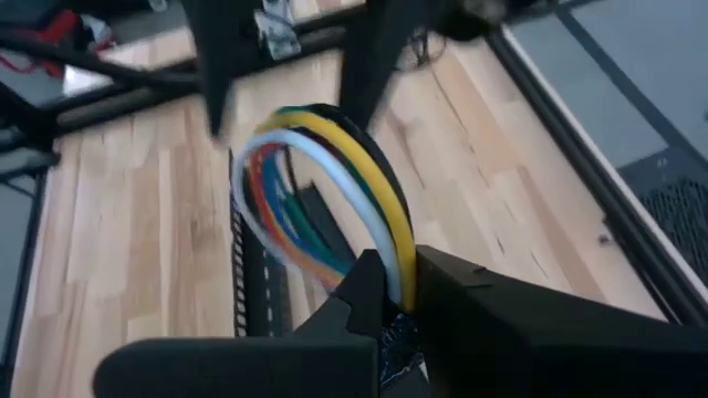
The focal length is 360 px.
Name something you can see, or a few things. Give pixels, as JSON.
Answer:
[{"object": "cables", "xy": [334, 173]}]

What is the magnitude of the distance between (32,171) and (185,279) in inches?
14.12

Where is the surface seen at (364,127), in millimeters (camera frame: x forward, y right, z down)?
(119, 3, -24)

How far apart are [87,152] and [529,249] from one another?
2.191 feet

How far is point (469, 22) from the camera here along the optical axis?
0.552 feet

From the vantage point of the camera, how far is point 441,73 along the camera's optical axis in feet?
1.790

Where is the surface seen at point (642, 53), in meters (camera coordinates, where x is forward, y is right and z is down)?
(1.559, 1.258, -0.649)

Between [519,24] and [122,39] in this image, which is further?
[122,39]

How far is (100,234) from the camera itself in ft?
1.639

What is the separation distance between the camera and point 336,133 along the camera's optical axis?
10.1 cm

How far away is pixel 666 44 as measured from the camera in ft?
5.129

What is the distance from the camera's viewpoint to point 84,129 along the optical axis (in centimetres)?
59.9

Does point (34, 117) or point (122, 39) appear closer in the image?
point (34, 117)

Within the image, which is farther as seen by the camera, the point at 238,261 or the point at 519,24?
the point at 519,24

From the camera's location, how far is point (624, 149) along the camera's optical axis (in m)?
1.365

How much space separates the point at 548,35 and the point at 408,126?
62.65 inches

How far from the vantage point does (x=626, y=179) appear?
0.701m

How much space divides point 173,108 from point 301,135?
0.581 metres
